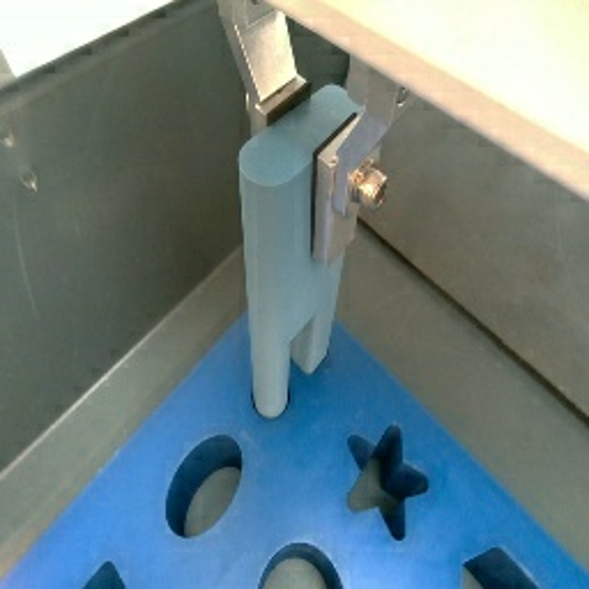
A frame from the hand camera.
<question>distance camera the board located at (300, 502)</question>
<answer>The depth is 0.191 metres.</answer>
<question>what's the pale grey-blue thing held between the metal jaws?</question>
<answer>it looks like a peg for a shape-sorting board.</answer>
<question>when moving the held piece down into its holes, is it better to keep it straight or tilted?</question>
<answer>straight</answer>
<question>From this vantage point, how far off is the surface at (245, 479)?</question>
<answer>0.195 metres, roughly.</answer>
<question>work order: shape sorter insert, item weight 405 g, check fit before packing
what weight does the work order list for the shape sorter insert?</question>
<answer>405 g</answer>
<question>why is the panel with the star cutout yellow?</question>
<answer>it's not yellow, it's blue</answer>
